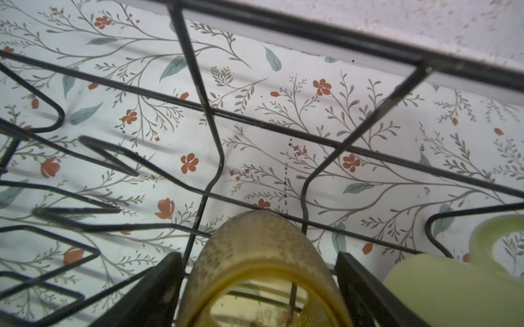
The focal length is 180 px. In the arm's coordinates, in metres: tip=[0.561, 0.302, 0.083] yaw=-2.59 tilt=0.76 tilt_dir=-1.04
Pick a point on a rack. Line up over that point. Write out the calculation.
Rack: pixel (430, 63)
Spot straight below the gripper: (257, 246)
Error right in the picture ≈ 0.049 m
Error up in the picture ≈ 0.061 m
Picture right, in the arm's axes = (cos(yaw), sin(yaw)) = (cos(-2.59), sin(-2.59)) = (-0.852, -0.524)
Picture up, in the arm's axes = (-sin(yaw), cos(yaw)) = (0.524, -0.852)
Move = error right × picture right + error up × picture up = 0.049 × (-0.852, -0.524) + 0.061 × (0.524, -0.852) = (-0.010, -0.078) m
Goal = tip + move = (0.561, 0.302) + (-0.010, -0.078) = (0.551, 0.224) m
Distance to move = √((-0.010)² + (-0.078)²) = 0.079 m
Lined up to begin with (within 0.02 m)? 0.079 ≥ 0.02, so no
